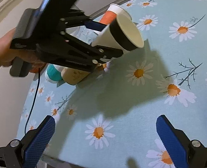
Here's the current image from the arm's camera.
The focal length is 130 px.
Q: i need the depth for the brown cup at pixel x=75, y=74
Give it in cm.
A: roughly 29.3 centimeters
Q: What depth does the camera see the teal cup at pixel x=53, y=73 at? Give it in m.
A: roughly 0.356 meters
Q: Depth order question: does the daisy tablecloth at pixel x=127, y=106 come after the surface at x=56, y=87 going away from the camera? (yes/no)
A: no
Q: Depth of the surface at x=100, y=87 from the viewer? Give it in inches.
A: roughly 11.0 inches
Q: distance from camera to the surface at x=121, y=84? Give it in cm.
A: roughly 24.8 centimeters
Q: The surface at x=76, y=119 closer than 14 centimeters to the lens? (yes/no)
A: no
